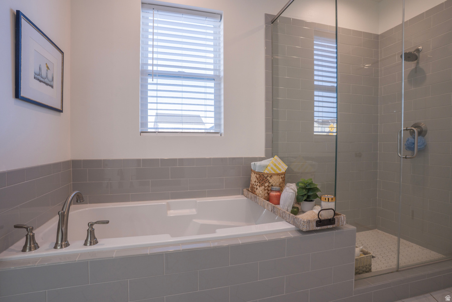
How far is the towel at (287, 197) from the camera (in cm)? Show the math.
Opposite edges: (291, 183), (285, 210)
Physical size ≈ 19.5 cm
Size in the image = √((291 - 285)² + (210 - 183)²) = 28 px
Focal length ≈ 210 px
Depth = focal length · physical size / size in the image = 210 · 19.5 / 28 = 146.2 cm
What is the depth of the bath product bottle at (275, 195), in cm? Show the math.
Opposite edges: (276, 186), (273, 204)
Physical size ≈ 13.9 cm
Size in the image = √((276 - 273)² + (204 - 186)²) = 18 px
Depth = focal length · physical size / size in the image = 210 · 13.9 / 18 = 162.2 cm
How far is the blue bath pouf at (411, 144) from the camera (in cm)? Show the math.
Opposite edges: (404, 144), (426, 143)
Physical size ≈ 20.0 cm
Size in the image = √((426 - 404)² + (144 - 143)²) = 22 px
Depth = focal length · physical size / size in the image = 210 · 20.0 / 22 = 190.9 cm
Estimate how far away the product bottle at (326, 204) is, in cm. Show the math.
Opposite edges: (328, 194), (326, 218)
Physical size ≈ 14.7 cm
Size in the image = √((328 - 326)² + (218 - 194)²) = 24 px
Depth = focal length · physical size / size in the image = 210 · 14.7 / 24 = 128.6 cm
